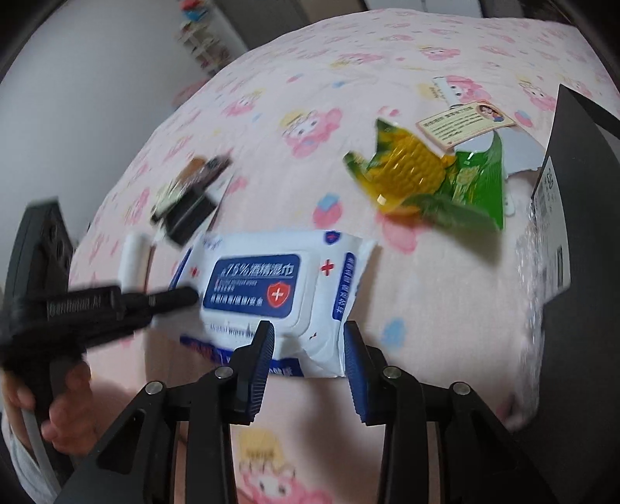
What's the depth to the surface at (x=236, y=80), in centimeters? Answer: 51.1 centimeters, roughly.
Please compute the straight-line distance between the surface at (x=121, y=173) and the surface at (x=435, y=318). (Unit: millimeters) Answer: Roughly 2194 millimeters in a straight line.
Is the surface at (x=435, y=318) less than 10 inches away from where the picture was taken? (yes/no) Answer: yes
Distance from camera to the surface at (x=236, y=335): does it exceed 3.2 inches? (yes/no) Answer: yes
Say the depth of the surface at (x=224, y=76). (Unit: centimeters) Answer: Close to 65.3 centimeters.
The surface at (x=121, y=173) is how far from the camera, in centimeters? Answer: 141.2 centimeters from the camera.
